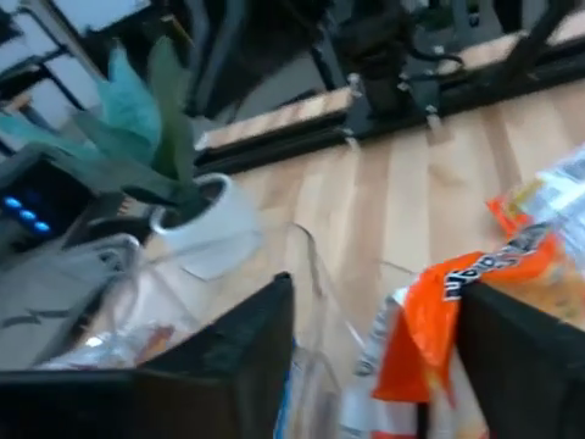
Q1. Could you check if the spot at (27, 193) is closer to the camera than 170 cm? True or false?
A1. False

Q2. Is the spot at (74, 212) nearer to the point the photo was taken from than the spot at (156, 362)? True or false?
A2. False

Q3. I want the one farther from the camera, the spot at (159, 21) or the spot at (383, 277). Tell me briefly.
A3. The spot at (159, 21) sits farther back.

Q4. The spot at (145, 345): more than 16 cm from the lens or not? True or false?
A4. True

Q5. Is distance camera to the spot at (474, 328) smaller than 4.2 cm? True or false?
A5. False

